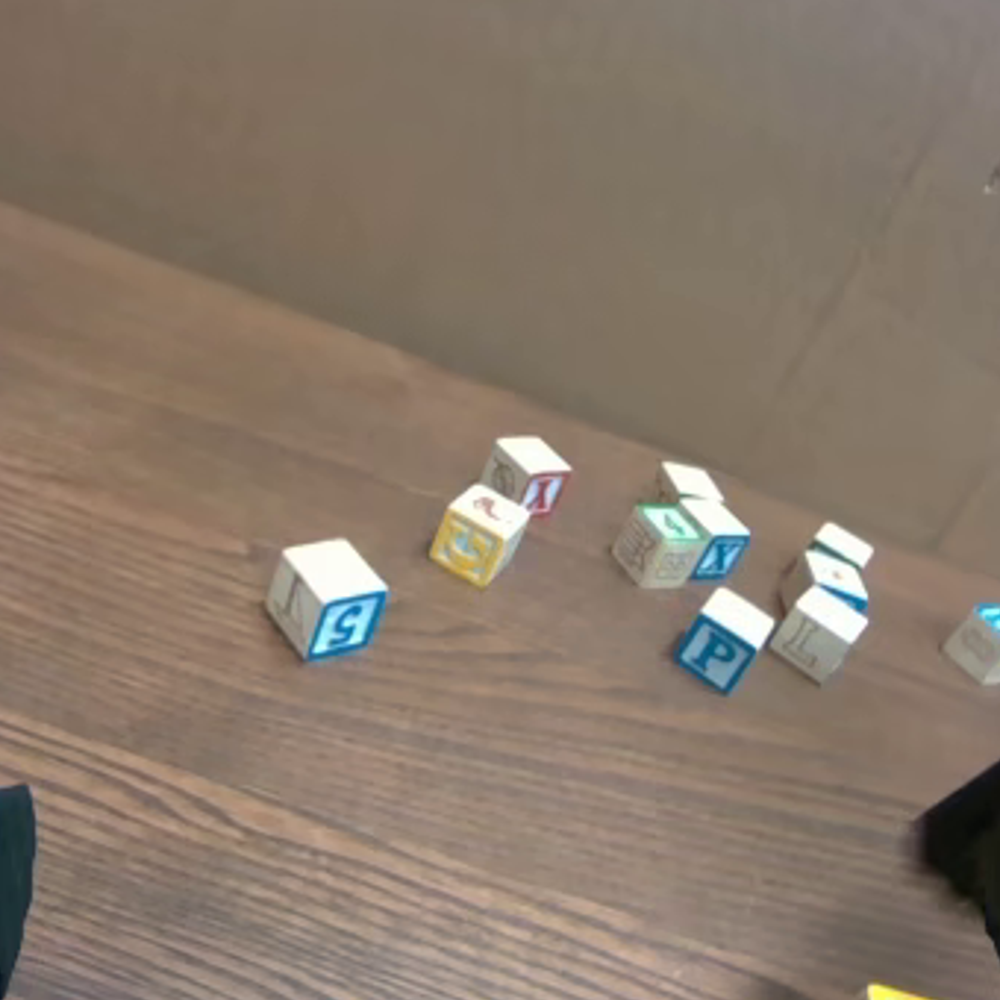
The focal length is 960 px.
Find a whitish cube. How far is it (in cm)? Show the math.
Pixel: (719, 648)
Opposite edges: (700, 674), (747, 603)
Span in the image = √((747 − 700)² + (674 − 603)²) = 85 px
True span ≈ 3.8 cm
Depth = focal length × true span ÷ span in the image = 960 × 3.8 ÷ 85 = 42.9 cm
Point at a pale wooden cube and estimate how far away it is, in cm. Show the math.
Pixel: (327, 598)
Opposite edges: (288, 551), (363, 645)
Span in the image = √((363 − 288)² + (645 − 551)²) = 120 px
True span ≈ 4.6 cm
Depth = focal length × true span ÷ span in the image = 960 × 4.6 ÷ 120 = 36.8 cm
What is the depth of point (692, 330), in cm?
60.5
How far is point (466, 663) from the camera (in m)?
0.384
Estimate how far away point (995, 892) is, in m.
0.092
